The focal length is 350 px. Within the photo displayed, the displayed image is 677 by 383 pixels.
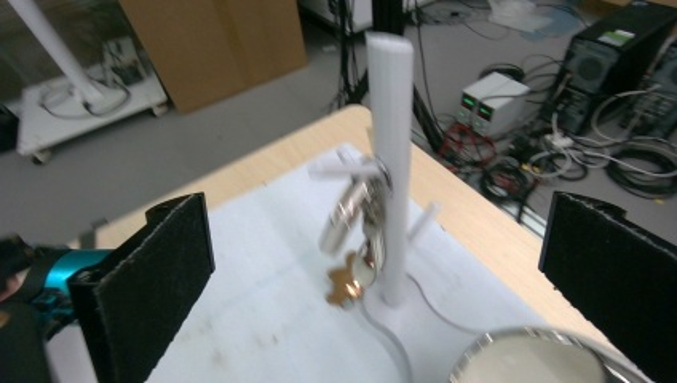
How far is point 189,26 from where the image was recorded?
1548 millimetres

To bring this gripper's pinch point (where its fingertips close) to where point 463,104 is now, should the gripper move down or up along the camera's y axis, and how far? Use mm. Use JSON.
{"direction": "up", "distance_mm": 350}

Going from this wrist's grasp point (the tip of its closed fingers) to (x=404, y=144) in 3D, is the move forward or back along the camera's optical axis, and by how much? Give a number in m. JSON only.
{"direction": "forward", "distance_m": 0.063}

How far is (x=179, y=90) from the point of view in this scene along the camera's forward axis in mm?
1693

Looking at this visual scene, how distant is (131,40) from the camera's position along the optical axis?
76.69 inches

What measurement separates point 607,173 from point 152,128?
1948 millimetres

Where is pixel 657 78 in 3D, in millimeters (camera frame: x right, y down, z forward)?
(1110, -390, 1203)

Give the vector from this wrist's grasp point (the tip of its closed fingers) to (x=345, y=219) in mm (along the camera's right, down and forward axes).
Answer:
(-5, 10, 86)

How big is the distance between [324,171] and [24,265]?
1.067ft

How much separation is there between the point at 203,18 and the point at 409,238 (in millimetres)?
1660

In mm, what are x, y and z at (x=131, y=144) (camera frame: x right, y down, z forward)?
(-993, -223, 1658)

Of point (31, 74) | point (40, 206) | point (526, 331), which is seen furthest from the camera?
point (31, 74)

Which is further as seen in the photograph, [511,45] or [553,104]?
[511,45]

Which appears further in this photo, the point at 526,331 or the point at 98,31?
the point at 98,31

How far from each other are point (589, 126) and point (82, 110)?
7.560 feet

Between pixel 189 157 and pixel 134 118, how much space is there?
520mm

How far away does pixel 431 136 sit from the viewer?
4.360ft

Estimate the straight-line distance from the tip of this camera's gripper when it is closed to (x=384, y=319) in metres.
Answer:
0.232

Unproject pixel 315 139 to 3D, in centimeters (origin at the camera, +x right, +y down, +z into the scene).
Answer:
(-3.6, -8.0, 54.2)

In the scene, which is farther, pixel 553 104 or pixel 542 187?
pixel 553 104

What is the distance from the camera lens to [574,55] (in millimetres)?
1200

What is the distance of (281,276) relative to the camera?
37.0 centimetres

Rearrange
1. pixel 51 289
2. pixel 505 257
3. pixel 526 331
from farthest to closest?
pixel 505 257 > pixel 51 289 > pixel 526 331

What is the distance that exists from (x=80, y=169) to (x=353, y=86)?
129.6 centimetres

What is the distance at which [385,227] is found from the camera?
0.753 feet

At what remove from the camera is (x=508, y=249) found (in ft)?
1.246

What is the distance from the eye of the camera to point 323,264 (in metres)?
0.374
